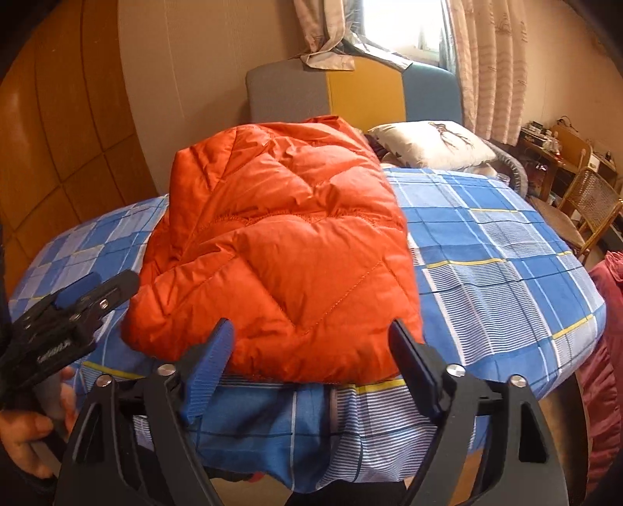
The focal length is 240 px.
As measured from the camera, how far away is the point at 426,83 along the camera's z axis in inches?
37.93

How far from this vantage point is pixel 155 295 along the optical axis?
156 mm

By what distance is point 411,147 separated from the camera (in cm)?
82.6

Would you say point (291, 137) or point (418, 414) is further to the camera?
point (291, 137)

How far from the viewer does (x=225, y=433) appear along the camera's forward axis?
0.174 m

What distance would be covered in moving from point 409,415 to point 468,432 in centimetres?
17.2

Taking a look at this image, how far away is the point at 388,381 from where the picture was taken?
0.683ft

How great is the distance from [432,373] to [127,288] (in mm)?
170

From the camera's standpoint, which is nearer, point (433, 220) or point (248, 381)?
point (248, 381)

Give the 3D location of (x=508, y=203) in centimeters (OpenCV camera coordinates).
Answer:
(51.9, -15.1, 47.2)

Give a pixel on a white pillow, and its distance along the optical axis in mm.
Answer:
(432,144), 816 mm

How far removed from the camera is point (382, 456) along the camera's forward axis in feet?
0.511

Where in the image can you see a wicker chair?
[588, 210]

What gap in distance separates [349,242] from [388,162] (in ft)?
2.783

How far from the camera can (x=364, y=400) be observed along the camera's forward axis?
7.75 inches

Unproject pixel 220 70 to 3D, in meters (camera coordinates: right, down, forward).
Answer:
(-0.580, -1.198, 1.088)

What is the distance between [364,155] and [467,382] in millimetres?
279

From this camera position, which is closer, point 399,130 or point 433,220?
point 433,220

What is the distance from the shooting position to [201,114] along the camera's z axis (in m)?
1.287
